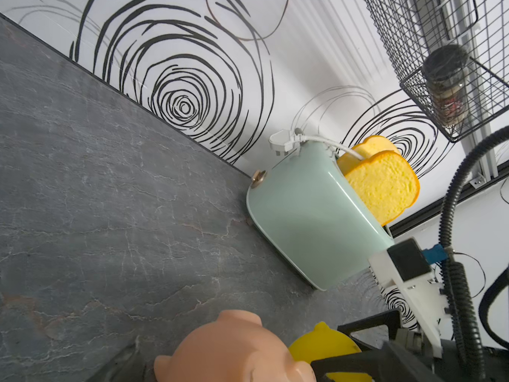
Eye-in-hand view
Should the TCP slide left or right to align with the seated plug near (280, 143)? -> right
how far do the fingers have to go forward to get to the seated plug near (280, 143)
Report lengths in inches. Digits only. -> 12.3
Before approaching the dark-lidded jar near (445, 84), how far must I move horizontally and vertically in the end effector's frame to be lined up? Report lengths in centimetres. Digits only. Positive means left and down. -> (-21.0, -7.5)
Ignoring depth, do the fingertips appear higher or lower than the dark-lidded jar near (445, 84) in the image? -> lower
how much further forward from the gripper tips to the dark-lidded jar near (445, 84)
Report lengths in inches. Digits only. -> 10.0
